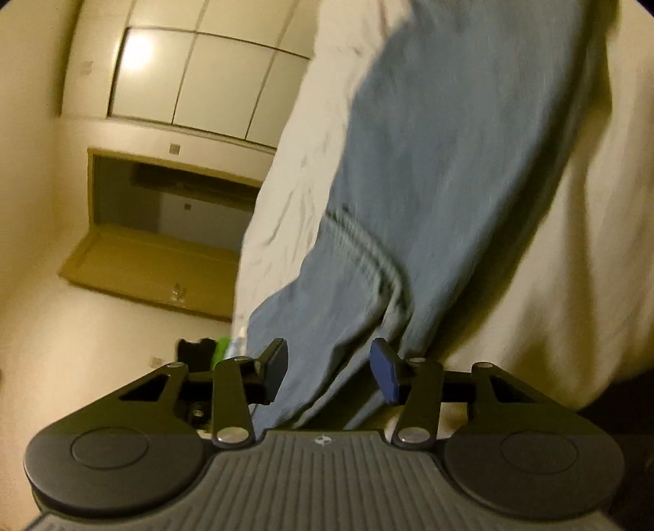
which farther the point at (157, 264) vs the point at (98, 360) ... point at (157, 264)
point-to-point distance the point at (361, 491)–the point at (160, 351) (feet) ... 7.9
spatial distance the point at (296, 451) to the point at (123, 79) (feet) ... 8.9
foreground pick, the point at (296, 451) vs the point at (123, 79) ... point at (296, 451)
